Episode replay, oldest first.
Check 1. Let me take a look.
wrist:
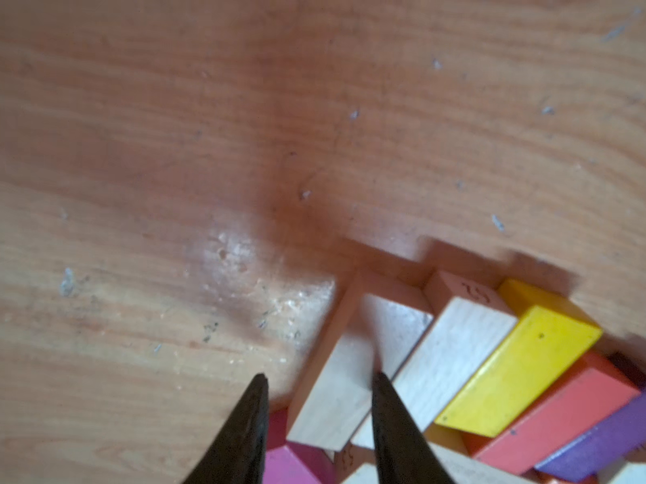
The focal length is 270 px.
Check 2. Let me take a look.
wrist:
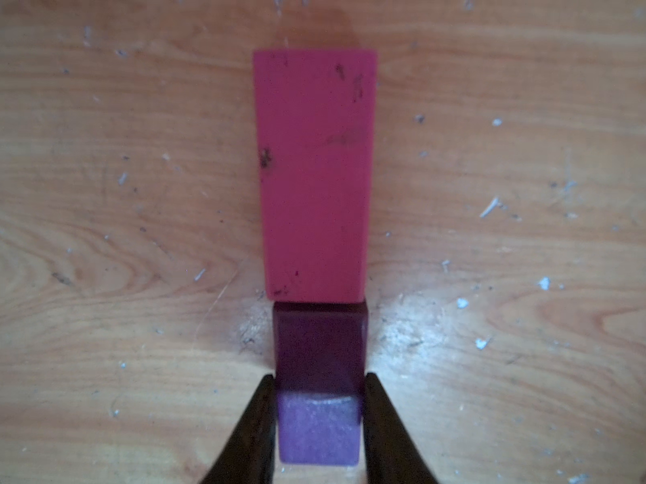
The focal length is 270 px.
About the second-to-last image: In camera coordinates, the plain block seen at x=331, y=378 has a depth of four inches.
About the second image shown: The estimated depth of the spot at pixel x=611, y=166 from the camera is three inches.
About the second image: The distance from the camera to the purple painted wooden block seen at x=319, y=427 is four inches.
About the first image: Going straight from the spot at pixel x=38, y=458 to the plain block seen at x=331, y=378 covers six inches.
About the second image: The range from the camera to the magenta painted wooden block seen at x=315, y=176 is three inches.
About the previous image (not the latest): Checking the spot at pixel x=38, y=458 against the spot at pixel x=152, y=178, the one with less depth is the spot at pixel x=152, y=178.
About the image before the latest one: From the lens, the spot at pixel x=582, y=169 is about three inches away.
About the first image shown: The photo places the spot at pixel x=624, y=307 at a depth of four inches.
